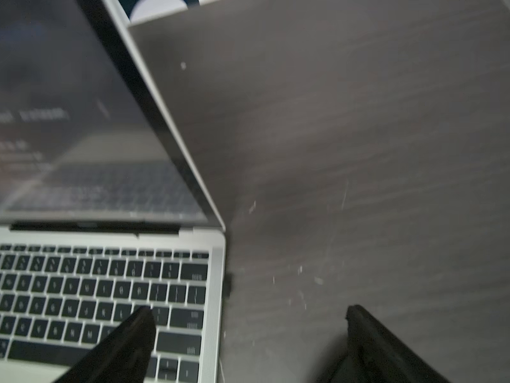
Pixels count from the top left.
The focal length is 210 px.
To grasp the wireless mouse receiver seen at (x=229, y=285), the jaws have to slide left.
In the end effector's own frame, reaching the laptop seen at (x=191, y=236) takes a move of 2.6 in left, 1.8 in down and 4.4 in forward.
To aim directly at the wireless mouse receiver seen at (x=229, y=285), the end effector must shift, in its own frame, down.
